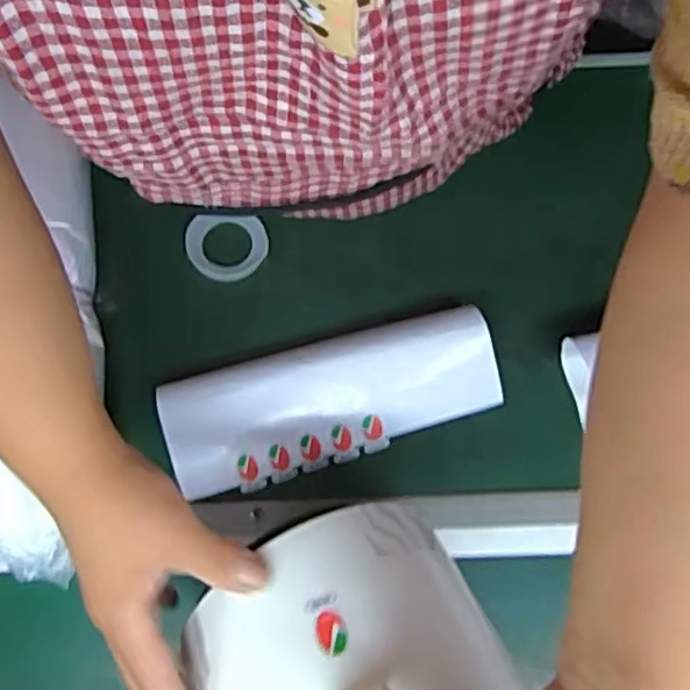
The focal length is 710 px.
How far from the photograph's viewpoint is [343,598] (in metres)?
0.35

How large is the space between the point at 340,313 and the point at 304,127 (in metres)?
0.23

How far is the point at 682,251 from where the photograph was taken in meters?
0.25

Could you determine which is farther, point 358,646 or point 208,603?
point 208,603

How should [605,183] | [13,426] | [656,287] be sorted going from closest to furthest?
[656,287] → [13,426] → [605,183]

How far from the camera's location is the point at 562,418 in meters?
0.52

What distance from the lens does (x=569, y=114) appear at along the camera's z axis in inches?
18.37

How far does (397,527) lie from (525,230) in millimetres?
229

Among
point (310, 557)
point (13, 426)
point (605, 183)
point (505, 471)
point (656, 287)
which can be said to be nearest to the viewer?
point (656, 287)

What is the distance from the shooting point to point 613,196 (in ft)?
1.54

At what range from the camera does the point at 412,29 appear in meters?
0.26

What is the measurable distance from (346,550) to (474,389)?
176mm

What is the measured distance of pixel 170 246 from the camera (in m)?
0.52

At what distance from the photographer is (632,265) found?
283 millimetres

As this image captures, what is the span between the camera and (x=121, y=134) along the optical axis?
0.31m

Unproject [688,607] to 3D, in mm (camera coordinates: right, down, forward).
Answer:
(106, 80, 235)

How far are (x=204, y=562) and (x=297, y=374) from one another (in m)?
0.17

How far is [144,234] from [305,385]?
16.4 cm

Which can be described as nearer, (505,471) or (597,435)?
(597,435)

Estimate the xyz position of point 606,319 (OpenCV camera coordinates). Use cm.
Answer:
(10.3, -1.1, 28.8)

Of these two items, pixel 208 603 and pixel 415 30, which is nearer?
pixel 415 30

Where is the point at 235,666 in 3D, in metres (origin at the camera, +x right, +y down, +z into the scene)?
(-0.053, 0.153, 0.353)

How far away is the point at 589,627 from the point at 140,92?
259 mm
